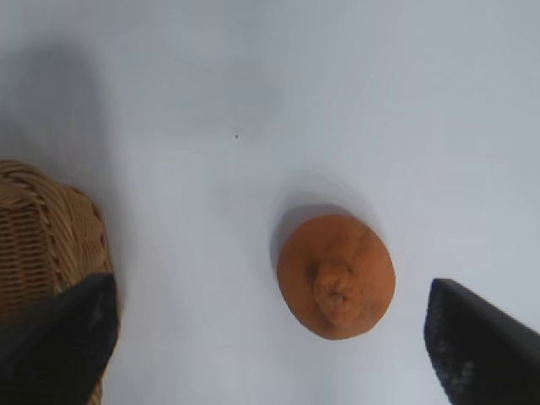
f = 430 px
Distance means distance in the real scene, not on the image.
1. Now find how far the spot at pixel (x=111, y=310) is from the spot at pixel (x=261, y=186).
The distance separating the spot at pixel (x=261, y=186) and the spot at pixel (x=111, y=310) is roughly 221 millimetres.
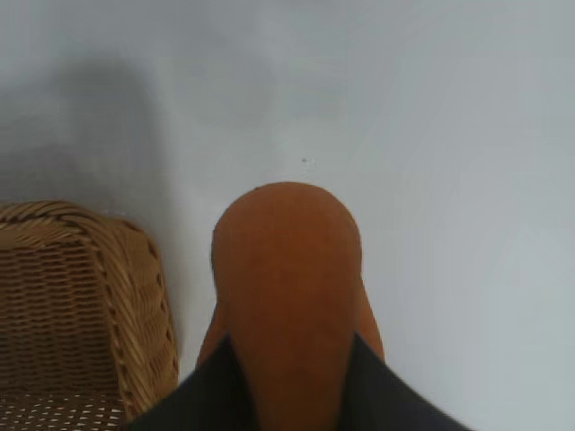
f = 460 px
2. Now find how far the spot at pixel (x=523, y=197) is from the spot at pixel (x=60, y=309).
The distance separating the spot at pixel (x=60, y=309) and the spot at pixel (x=523, y=197) is roughly 339 millimetres.
